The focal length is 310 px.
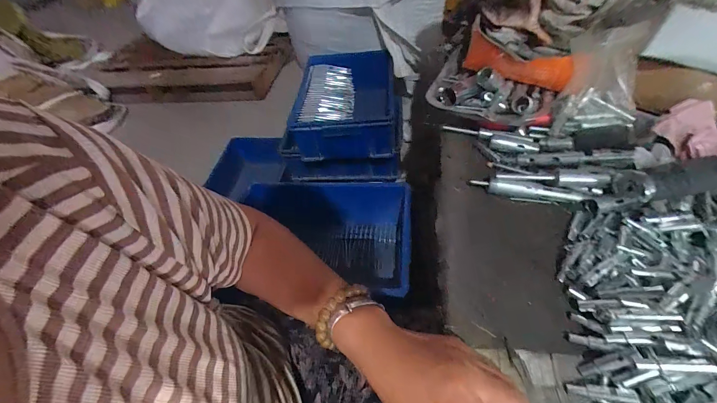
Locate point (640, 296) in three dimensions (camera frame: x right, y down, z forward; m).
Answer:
(0.268, 0.090, 0.296)

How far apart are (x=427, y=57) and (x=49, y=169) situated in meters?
0.997

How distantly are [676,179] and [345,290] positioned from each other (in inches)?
15.68

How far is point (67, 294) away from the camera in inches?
7.25

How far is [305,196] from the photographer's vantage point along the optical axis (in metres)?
0.787

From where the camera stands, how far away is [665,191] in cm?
35.7

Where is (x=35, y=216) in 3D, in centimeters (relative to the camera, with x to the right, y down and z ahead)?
(-18.4, 0.8, 17.7)

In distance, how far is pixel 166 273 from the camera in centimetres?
25.5

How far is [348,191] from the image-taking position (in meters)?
0.758

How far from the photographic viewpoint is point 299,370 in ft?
1.461

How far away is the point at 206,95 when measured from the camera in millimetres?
1846

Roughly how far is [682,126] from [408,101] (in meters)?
0.857

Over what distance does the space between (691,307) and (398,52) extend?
93.6 cm

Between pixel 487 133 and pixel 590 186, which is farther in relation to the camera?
pixel 487 133

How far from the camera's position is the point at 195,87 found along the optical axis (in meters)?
1.908

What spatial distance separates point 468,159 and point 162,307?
1.380 feet

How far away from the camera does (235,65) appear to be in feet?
5.377

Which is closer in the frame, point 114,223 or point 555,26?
point 114,223

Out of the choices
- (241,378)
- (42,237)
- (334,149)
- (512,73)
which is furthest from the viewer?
(334,149)

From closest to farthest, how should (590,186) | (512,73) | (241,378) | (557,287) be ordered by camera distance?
(241,378) → (557,287) → (590,186) → (512,73)

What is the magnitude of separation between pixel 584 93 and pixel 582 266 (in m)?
0.270

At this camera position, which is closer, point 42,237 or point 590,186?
point 42,237

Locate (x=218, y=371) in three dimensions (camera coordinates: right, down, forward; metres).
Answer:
(-0.119, 0.144, 0.264)
